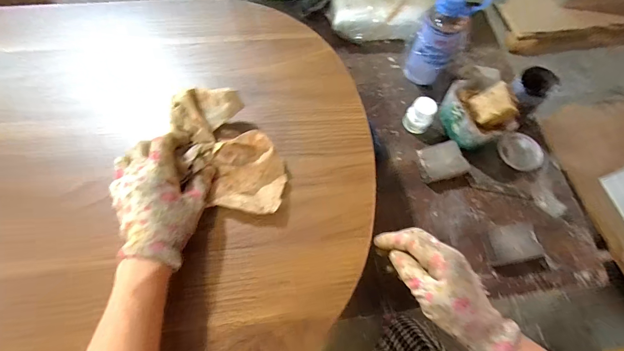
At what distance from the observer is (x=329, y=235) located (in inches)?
14.09

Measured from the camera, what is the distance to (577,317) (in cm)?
113.4

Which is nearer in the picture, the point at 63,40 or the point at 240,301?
the point at 240,301

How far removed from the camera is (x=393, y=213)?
491 mm

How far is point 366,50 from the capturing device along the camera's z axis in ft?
1.97

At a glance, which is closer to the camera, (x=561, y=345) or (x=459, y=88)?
(x=459, y=88)

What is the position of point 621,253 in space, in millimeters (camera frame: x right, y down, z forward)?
(1111, 279, 1139)

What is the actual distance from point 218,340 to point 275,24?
0.43 m

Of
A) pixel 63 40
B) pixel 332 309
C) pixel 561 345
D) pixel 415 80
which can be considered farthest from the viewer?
pixel 561 345

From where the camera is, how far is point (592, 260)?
0.46 m

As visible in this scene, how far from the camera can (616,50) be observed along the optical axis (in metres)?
1.43

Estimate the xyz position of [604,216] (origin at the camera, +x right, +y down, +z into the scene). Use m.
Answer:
(1.099, 0.155, 1.191)

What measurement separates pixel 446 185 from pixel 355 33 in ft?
1.04

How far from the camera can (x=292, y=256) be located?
349 millimetres

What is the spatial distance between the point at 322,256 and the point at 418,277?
0.333 ft

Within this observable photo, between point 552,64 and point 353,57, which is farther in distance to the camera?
point 552,64

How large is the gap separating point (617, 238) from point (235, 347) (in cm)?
146.0

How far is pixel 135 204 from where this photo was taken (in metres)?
0.31

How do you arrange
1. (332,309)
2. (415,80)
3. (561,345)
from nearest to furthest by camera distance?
1. (332,309)
2. (415,80)
3. (561,345)

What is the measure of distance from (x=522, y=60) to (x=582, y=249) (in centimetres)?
143.5

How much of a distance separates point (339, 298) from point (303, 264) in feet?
0.17

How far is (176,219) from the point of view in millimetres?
307

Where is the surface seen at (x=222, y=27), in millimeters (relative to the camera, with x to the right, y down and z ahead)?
(-135, -223, 476)
